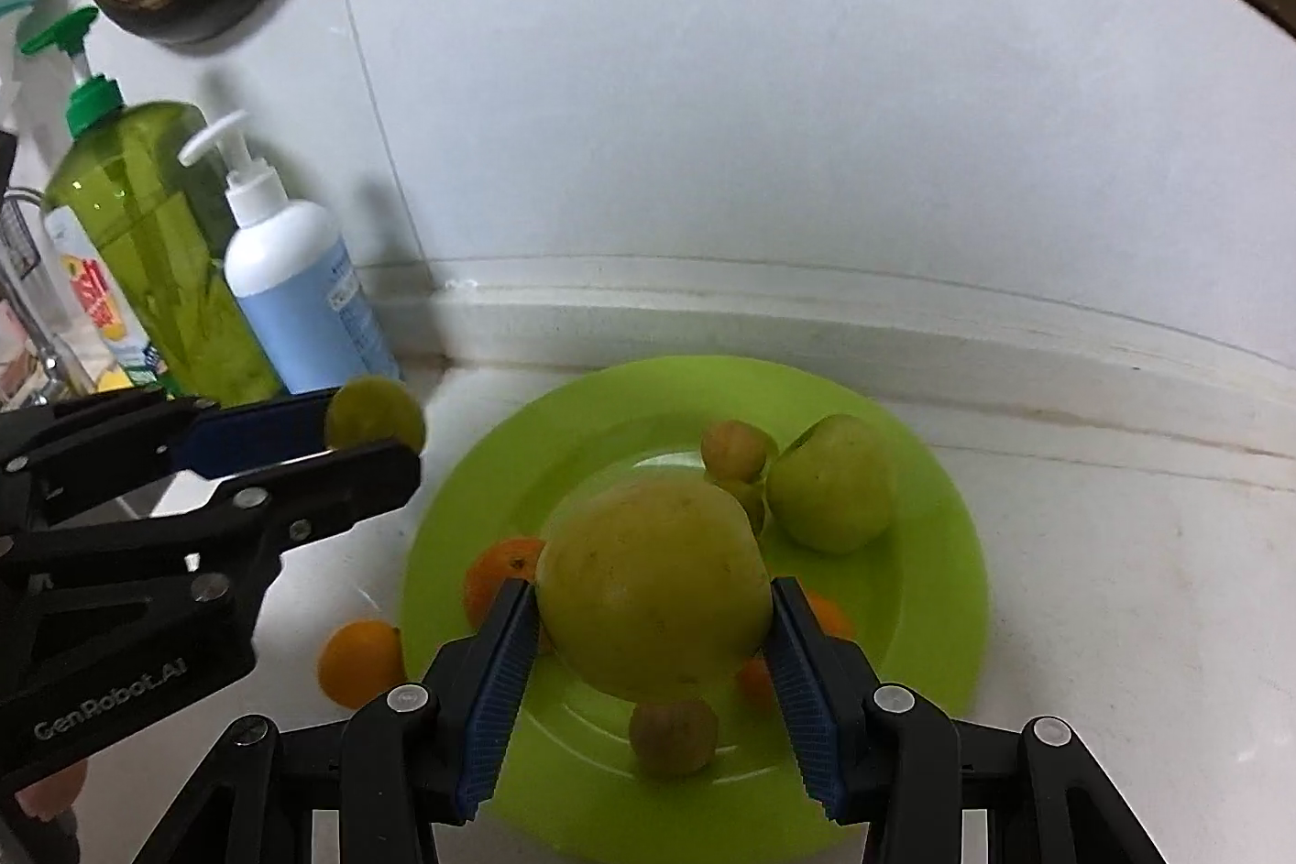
**Moving the big fruit near (654,587) toward the plate near (935,613): is that a move to the left or to the right in this view?
[A] right
[B] left**
A

**At a 0.8 inches opening, is the big fruit near (654,587) narrow enough for the gripper fingers?
[A] Yes
[B] No**
B

**The plate near (935,613) doesn't move, so does the big fruit near (654,587) have to travel farther from the camera or closer to the camera to get to it?
[A] closer
[B] farther**
B

